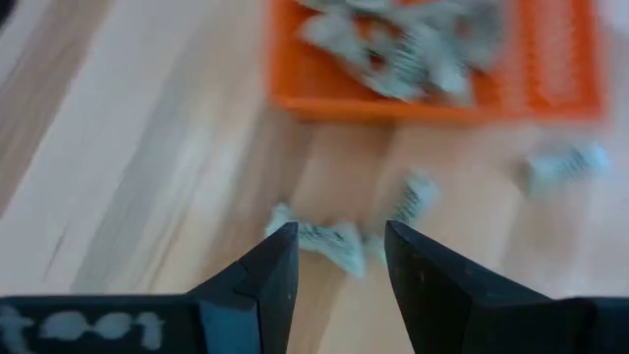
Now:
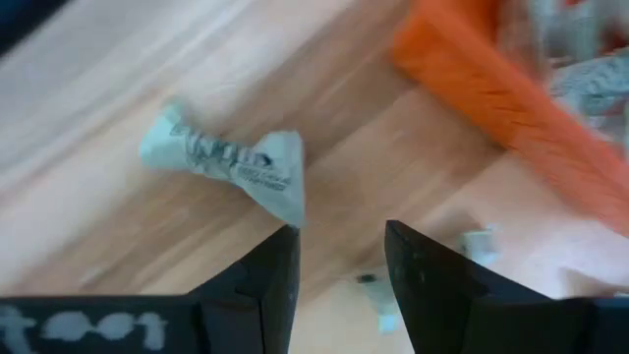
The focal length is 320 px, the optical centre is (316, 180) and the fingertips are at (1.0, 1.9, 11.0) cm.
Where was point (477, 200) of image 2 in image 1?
[400, 159]
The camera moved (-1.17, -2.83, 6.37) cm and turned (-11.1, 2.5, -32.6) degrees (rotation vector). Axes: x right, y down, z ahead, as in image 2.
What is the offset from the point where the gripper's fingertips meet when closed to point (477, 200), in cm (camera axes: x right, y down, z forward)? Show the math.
Match in image 1: (400, 159)
Lens distortion: small
Without the rotation = (400, 159) rotated by (11.1, -2.5, 32.6) degrees = (403, 145)
Shift in x = 403 - 477 = -74 px
Pixels from centre = 403 - 316 = 87 px
Depth = (focal length * move right - pixels from centre * move ahead) / shift = (320 * (-1.17) - 87 * 6.37) / (-74) = (-374.4 - 554.19) / (-74) = -928.59 / (-74) = 12.5 cm
Right of the camera = (x - centre x) * depth / focal length = (477 - 316) * 12.5 / 320 = 6.3 cm
Down from the camera = (y - centre y) * depth / focal length = (200 - 180) * 12.5 / 320 = 0.8 cm
Offset = (right, down, depth) - fingertips = (6.3, 0.8, 12.5) - (1.0, 1.9, 11.0) = (5.3, -1.1, 1.5) cm
Between the fingers? no
